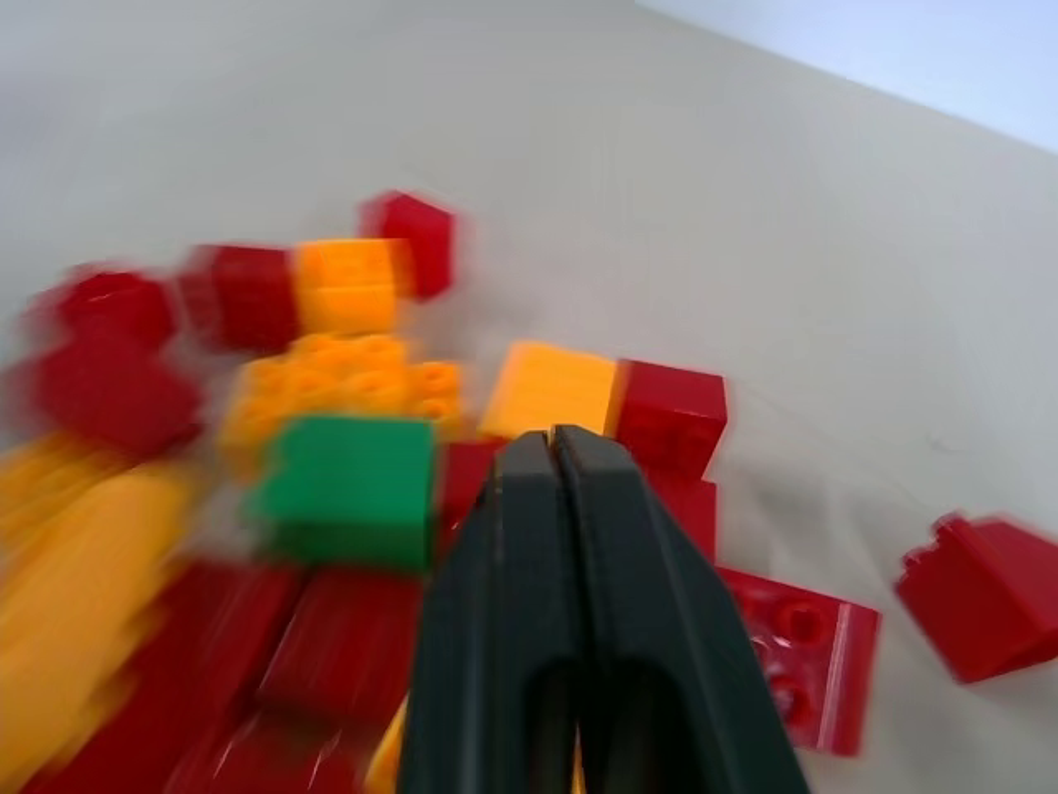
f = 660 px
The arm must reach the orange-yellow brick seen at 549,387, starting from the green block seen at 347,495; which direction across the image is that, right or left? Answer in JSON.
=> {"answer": "right"}
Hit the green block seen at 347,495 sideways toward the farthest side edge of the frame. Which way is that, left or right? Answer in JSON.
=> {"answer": "right"}
